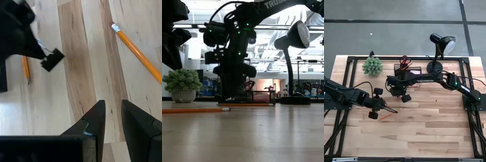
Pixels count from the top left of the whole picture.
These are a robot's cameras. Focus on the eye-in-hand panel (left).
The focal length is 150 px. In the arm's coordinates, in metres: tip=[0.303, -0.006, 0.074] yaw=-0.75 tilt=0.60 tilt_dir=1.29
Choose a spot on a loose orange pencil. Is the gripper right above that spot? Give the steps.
Loose orange pencil: pixel (160, 79)
Going straight down, the gripper lands at: (130, 108)
Gap right in the image ≈ 0.040 m
Gap up in the image ≈ 0.036 m
Image right, in the arm's axes = (cos(yaw), sin(yaw)) = (cos(-0.75), sin(-0.75)) = (0.732, -0.682)
Image up, in the arm's axes = (-sin(yaw), cos(yaw)) = (0.682, 0.732)
Move = gap right × image right + gap up × image up = 0.040 × (0.732, -0.682) + 0.036 × (0.682, 0.732) = (0.054, -0.001) m
Target = tip + move = (0.303, -0.006) + (0.054, -0.001) = (0.357, -0.007) m
Length of the move = √(0.054² + (-0.001)²) = 0.054 m
Lined up (within 0.02 m)? 0.054 ≥ 0.02, so no
